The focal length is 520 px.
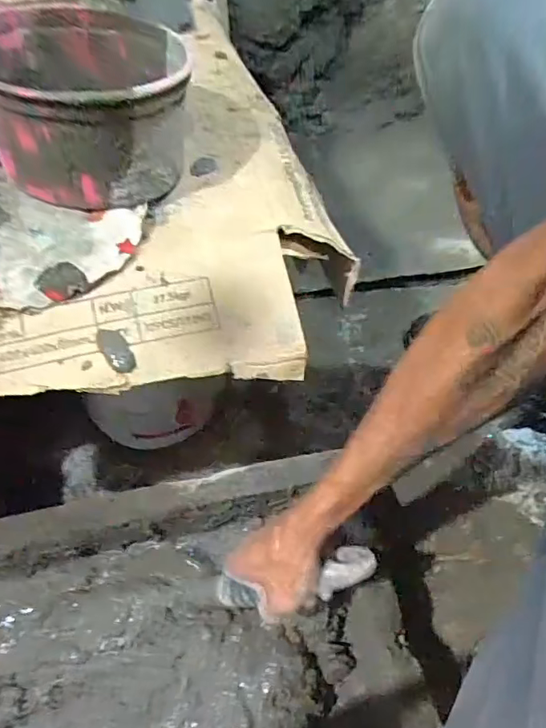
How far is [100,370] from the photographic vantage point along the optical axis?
0.375 m

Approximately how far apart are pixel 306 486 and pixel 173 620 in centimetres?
20.0

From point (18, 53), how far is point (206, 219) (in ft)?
0.622

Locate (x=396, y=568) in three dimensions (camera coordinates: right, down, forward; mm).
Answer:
(158, 262, 608)

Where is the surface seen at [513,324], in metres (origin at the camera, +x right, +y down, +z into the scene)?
(0.145, -0.020, 0.314)

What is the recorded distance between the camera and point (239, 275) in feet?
1.372

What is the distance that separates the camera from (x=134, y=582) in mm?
521

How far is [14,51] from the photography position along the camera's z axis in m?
0.465

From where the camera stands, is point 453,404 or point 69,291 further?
point 69,291

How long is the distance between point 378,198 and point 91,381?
778 millimetres

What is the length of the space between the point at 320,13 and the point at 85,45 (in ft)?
2.044

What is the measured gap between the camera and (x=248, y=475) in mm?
566

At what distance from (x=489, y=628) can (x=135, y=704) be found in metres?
0.410

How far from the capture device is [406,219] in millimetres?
1011

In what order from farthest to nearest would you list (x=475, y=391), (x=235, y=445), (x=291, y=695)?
(x=235, y=445), (x=291, y=695), (x=475, y=391)

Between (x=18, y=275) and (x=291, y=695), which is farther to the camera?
(x=291, y=695)

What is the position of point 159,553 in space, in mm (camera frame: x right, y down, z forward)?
(-130, 224, 572)

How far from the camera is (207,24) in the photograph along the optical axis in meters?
0.635

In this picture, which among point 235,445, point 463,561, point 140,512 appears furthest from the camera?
point 235,445

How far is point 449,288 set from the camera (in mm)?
879

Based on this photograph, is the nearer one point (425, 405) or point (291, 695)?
point (425, 405)

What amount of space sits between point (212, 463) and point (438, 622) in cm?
36.6

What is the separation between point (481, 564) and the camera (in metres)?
0.608
